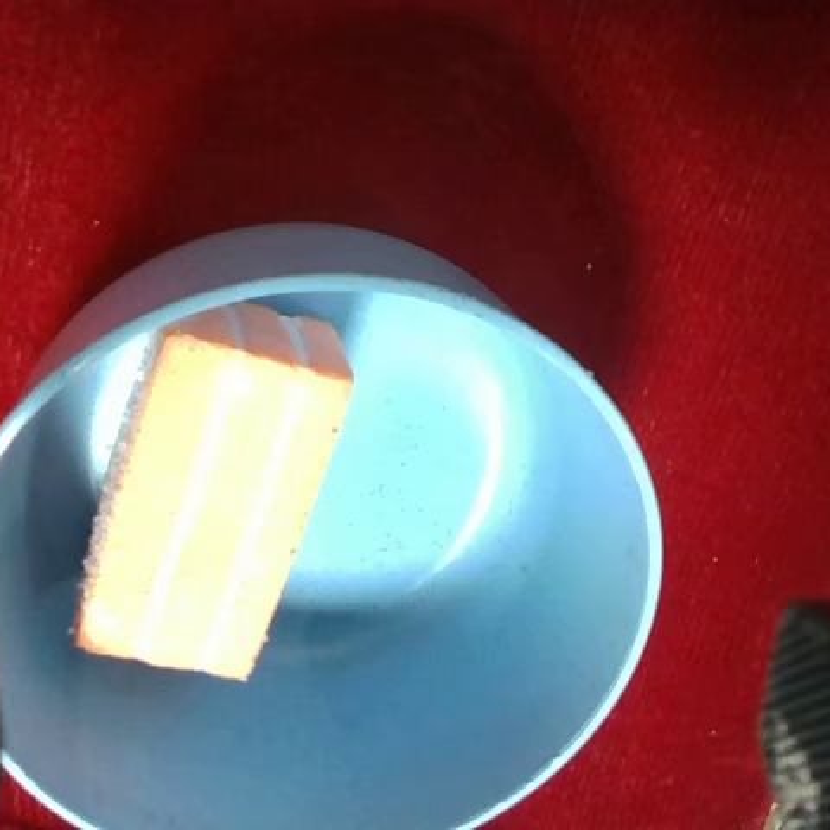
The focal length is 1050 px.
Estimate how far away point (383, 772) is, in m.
0.20
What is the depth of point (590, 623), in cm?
19.2
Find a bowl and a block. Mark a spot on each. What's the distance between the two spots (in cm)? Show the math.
Bowl: at (606, 521), depth ≈ 18.6 cm
Block: at (217, 493), depth ≈ 18.2 cm
Offset in the image plane ≈ 6.9 cm
Depth offset = 18.6 - 18.2 = 0.4 cm
Total distance = √(offset in the image plane² + depth offset²) = √(6.9² + 0.4²) = 6.9 cm
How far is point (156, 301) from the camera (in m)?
0.15
